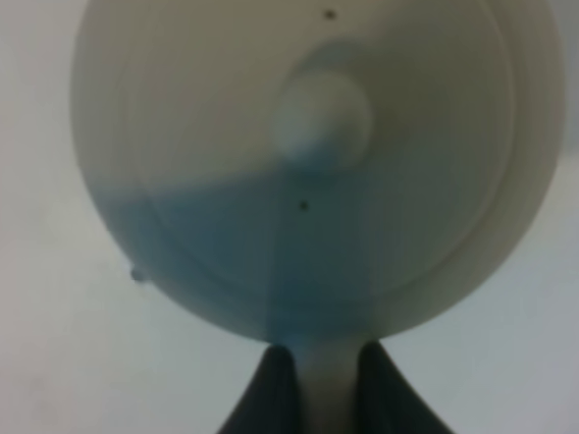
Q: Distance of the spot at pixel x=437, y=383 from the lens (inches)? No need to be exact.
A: It's roughly 8 in from the lens.
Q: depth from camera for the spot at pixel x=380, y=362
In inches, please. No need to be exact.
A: That's 4 in.
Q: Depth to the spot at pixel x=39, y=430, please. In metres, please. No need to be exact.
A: Depth: 0.21 m.
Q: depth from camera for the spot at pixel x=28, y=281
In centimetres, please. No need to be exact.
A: That's 18 cm.
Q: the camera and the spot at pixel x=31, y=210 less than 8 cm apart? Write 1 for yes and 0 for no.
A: 0
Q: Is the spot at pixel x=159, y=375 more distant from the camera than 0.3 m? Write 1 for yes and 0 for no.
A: 0
